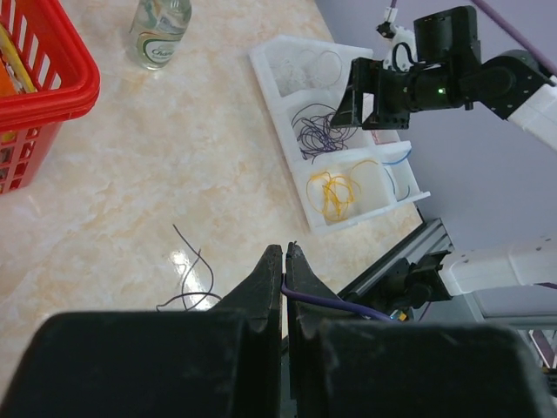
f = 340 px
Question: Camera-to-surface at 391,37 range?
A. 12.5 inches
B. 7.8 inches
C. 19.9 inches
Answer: C. 19.9 inches

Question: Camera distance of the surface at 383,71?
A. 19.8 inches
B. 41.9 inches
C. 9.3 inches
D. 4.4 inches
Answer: A. 19.8 inches

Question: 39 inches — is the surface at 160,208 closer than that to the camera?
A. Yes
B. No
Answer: A. Yes

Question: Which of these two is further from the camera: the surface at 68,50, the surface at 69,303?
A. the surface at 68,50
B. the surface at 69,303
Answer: B. the surface at 69,303

